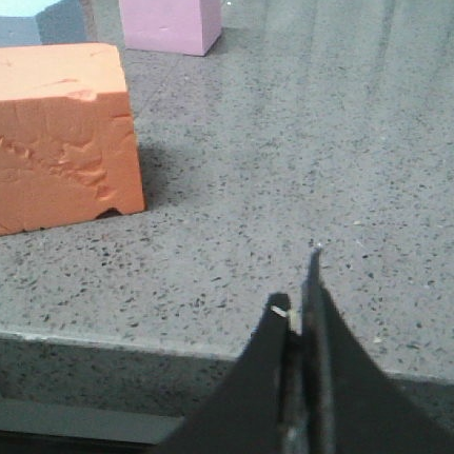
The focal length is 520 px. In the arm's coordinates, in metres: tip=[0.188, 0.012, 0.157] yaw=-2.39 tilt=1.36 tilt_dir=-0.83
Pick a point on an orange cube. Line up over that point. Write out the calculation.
Orange cube: pixel (50, 135)
Spot straight below the gripper: below the picture
Gap right in the picture ≈ -0.097 m
Gap up in the picture ≈ 0.101 m
Picture right, in the arm's axes = (cos(yaw), sin(yaw)) = (cos(-2.39), sin(-2.39)) = (-0.731, -0.683)
Picture up, in the arm's axes = (-sin(yaw), cos(yaw)) = (0.683, -0.731)
Move = gap right × picture right + gap up × picture up = -0.097 × (-0.731, -0.683) + 0.101 × (0.683, -0.731) = (0.140, -0.008) m
Goal = tip + move = (0.188, 0.012) + (0.140, -0.008) = (0.328, 0.004) m
Length of the move = √(0.140² + (-0.008)²) = 0.140 m
Lined up already (within 0.02 m)? 0.140 ≥ 0.02, so no
